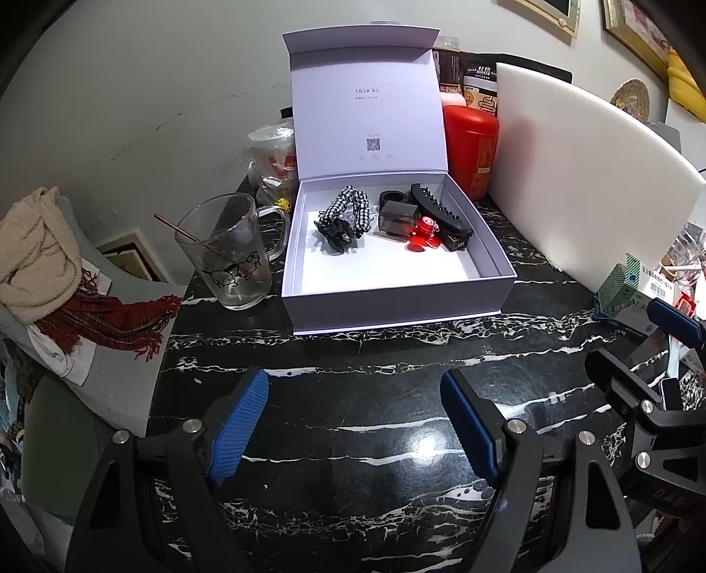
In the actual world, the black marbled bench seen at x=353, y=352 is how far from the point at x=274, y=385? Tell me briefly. Roughly 8.2 centimetres in a straight line.
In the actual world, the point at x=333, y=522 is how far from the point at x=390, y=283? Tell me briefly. Roughly 25.0 centimetres in a straight line.
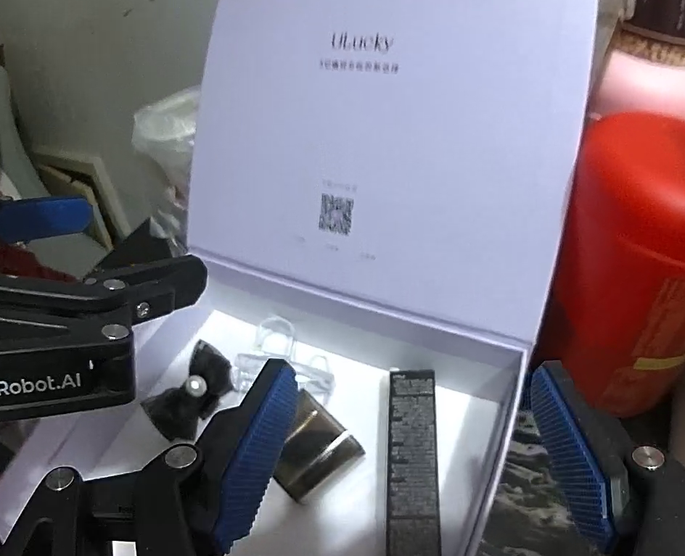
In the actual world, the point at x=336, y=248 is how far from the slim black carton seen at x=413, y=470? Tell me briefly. Roughly 12.1 centimetres in a straight line.
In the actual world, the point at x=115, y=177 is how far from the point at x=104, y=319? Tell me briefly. Roughly 83.5 centimetres in a straight line.
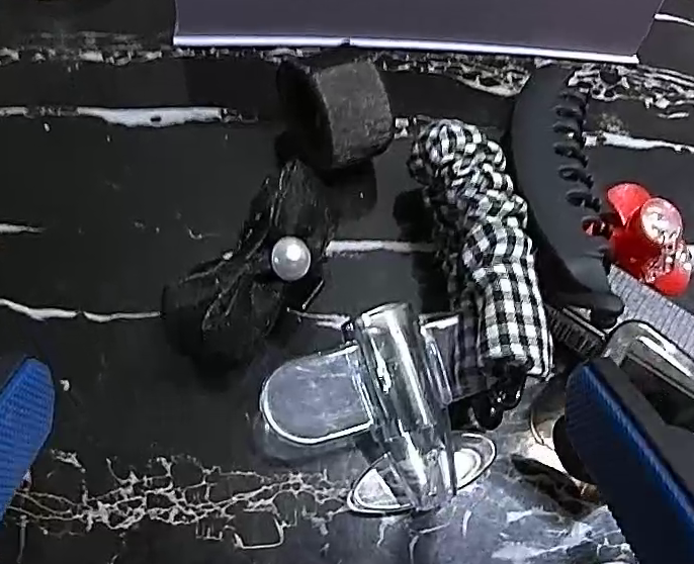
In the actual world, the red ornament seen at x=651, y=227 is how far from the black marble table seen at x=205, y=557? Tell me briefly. Roughly 17.5 centimetres in a straight line.
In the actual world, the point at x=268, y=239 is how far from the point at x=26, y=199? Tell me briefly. Roughly 10.1 centimetres in a straight line.
